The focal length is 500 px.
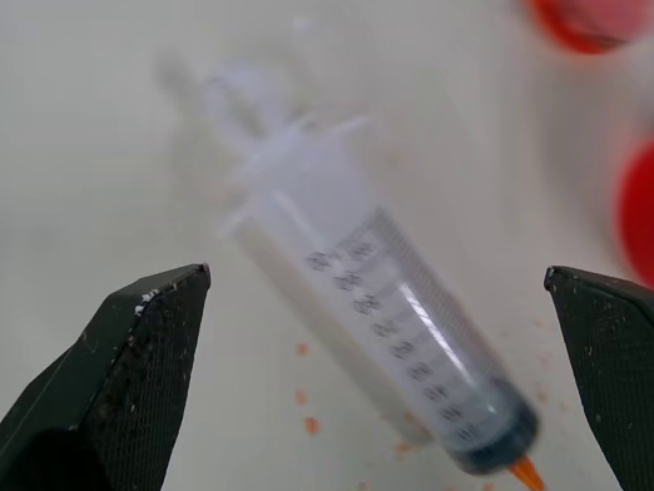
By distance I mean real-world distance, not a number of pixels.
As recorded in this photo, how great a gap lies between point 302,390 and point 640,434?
0.351 ft

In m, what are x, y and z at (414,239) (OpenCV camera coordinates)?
(0.031, -0.002, 0.176)

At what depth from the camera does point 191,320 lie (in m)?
0.092

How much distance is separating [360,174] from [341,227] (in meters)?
0.021

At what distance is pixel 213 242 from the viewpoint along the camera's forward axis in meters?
0.150

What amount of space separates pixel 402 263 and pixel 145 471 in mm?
97

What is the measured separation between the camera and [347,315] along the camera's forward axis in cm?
15.2

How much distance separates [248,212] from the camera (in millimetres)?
152

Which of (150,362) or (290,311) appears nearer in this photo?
(150,362)

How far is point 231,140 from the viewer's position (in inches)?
5.90

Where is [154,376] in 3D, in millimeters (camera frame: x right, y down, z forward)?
(-26, 19, 73)

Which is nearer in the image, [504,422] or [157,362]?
[157,362]

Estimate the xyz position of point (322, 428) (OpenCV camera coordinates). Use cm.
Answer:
(-0.1, 6.1, 16.3)

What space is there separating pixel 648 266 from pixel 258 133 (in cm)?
17.7

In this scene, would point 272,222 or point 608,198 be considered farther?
point 608,198

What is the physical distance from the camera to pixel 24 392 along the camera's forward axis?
0.061 m

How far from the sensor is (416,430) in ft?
0.577

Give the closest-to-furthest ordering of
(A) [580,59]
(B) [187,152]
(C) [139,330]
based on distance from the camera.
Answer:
(C) [139,330], (B) [187,152], (A) [580,59]

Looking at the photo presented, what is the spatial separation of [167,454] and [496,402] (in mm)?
113

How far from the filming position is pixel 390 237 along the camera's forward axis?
0.149 metres

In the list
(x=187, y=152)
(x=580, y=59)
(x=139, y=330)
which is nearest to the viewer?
(x=139, y=330)

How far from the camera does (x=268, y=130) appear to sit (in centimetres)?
15.3
